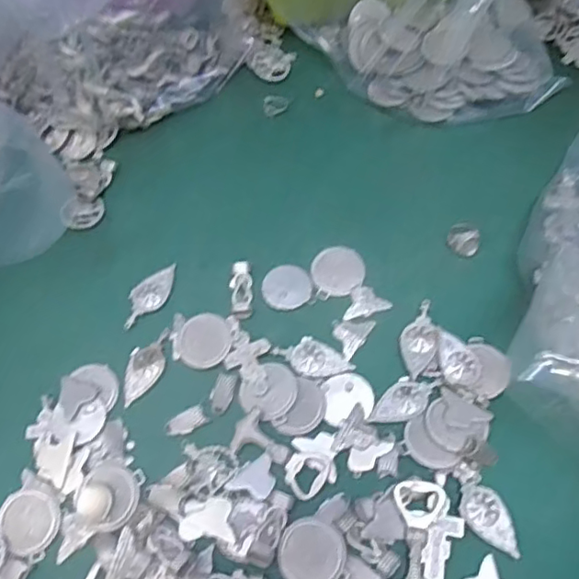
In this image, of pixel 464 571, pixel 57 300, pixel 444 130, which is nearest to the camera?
pixel 464 571

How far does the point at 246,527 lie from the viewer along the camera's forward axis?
1.217 ft

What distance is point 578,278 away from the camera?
40.6 cm

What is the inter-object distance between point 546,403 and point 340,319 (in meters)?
0.15

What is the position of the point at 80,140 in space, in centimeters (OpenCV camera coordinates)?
(-18.3, -13.0, 51.8)

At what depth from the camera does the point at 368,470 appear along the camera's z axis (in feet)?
1.25

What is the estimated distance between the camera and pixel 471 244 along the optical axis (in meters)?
0.44

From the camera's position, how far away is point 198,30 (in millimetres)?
532

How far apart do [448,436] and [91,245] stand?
30.5 cm

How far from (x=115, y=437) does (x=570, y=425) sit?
0.30 m

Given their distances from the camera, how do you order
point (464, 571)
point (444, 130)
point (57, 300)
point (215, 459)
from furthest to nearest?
point (444, 130) → point (57, 300) → point (215, 459) → point (464, 571)

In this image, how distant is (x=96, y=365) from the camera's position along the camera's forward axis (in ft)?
1.40

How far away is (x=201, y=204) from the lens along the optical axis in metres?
0.49

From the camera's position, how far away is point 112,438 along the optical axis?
0.40 metres

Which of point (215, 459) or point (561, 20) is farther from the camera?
point (561, 20)

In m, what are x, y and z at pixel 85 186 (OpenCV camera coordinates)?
(-0.169, -0.086, 0.493)

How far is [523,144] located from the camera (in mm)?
499

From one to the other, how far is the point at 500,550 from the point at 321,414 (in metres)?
0.14

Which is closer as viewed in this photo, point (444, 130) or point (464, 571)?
point (464, 571)

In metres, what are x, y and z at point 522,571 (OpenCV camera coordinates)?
(0.137, 0.165, 0.349)

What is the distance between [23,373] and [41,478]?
3.04 inches

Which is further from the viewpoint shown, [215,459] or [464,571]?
[215,459]

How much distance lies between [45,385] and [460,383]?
288 millimetres
